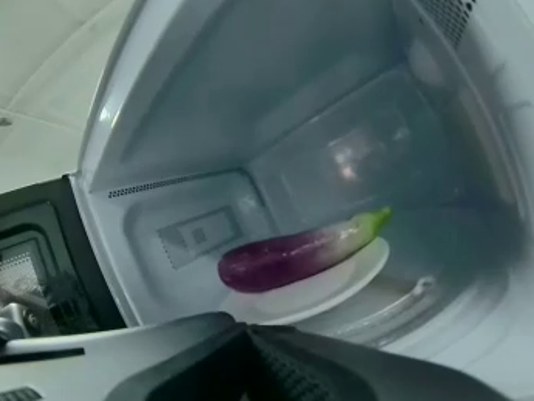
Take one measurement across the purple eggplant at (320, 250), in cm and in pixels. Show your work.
Actual span ~ 13.9 cm
Opposite edges: (221, 277), (376, 235)
Span in pixels = sqrt((376 - 221)**2 + (277 - 235)**2) = 161 px
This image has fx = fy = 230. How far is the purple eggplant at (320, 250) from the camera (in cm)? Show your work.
Depth = focal length * actual span / span in pixels = 230 * 13.9 / 161 = 19.9 cm
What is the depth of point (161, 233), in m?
0.28
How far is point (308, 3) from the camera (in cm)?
10.2
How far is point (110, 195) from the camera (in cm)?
22.3
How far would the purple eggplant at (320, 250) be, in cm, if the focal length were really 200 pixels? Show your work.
Depth = focal length * actual span / span in pixels = 200 * 13.9 / 161 = 17.3 cm
